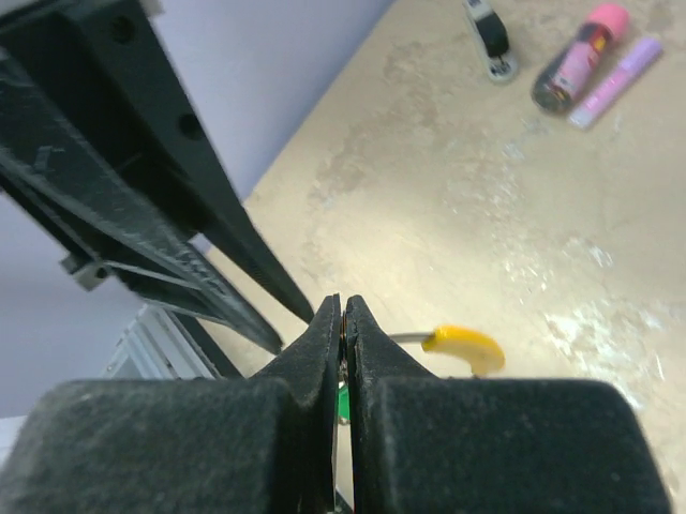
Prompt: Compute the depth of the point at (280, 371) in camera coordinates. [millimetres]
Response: 83 millimetres

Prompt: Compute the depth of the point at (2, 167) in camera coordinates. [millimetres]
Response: 133 millimetres

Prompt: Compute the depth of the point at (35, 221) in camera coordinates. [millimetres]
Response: 152 millimetres

